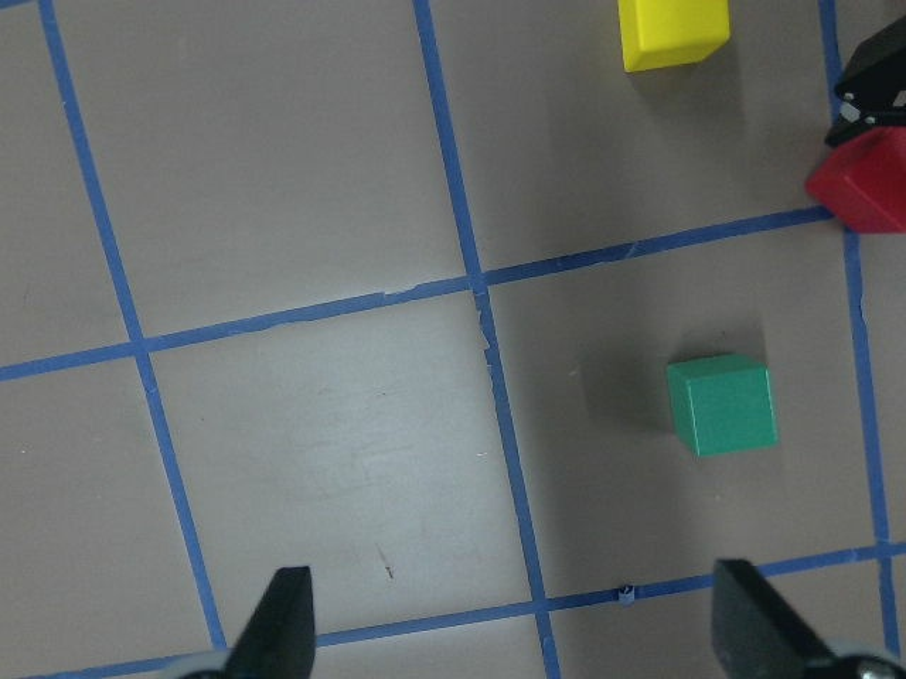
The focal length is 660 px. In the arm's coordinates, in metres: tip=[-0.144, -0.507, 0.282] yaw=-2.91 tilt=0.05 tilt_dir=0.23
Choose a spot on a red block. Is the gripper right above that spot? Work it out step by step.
Red block: pixel (859, 183)
Going straight down, the gripper lands at: (497, 378)
Gap right in the picture ≈ 0.204 m
Gap up in the picture ≈ 0.117 m
Picture right, in the arm's axes = (cos(yaw), sin(yaw)) = (cos(-2.91), sin(-2.91)) = (-0.973, -0.230)
Picture up, in the arm's axes = (-sin(yaw), cos(yaw)) = (0.230, -0.973)
Move = gap right × picture right + gap up × picture up = 0.204 × (-0.973, -0.230) + 0.117 × (0.230, -0.973) = (-0.172, -0.161) m
Target = tip + move = (-0.144, -0.507) + (-0.172, -0.161) = (-0.316, -0.668) m
Length of the move = √((-0.172)² + (-0.161)²) = 0.236 m
Lined up (within 0.02 m)? 0.236 ≥ 0.02, so no
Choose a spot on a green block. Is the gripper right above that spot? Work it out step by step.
Green block: pixel (722, 402)
Going straight down, the gripper lands at: (497, 378)
Gap right in the picture ≈ 0.134 m
Gap up in the picture ≈ -0.009 m
Picture right, in the arm's axes = (cos(yaw), sin(yaw)) = (cos(-2.91), sin(-2.91)) = (-0.973, -0.230)
Picture up, in the arm's axes = (-sin(yaw), cos(yaw)) = (0.230, -0.973)
Move = gap right × picture right + gap up × picture up = 0.134 × (-0.973, -0.230) + (-0.009) × (0.230, -0.973) = (-0.132, -0.022) m
Target = tip + move = (-0.144, -0.507) + (-0.132, -0.022) = (-0.276, -0.529) m
Length of the move = √((-0.132)² + (-0.022)²) = 0.134 m
Lined up (within 0.02 m)? 0.134 ≥ 0.02, so no
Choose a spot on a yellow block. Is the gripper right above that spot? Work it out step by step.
Yellow block: pixel (661, 31)
Going straight down, the gripper lands at: (497, 378)
Gap right in the picture ≈ 0.093 m
Gap up in the picture ≈ 0.201 m
Picture right, in the arm's axes = (cos(yaw), sin(yaw)) = (cos(-2.91), sin(-2.91)) = (-0.973, -0.230)
Picture up, in the arm's axes = (-sin(yaw), cos(yaw)) = (0.230, -0.973)
Move = gap right × picture right + gap up × picture up = 0.093 × (-0.973, -0.230) + 0.201 × (0.230, -0.973) = (-0.044, -0.217) m
Target = tip + move = (-0.144, -0.507) + (-0.044, -0.217) = (-0.188, -0.724) m
Length of the move = √((-0.044)² + (-0.217)²) = 0.221 m
Lined up (within 0.02 m)? 0.221 ≥ 0.02, so no
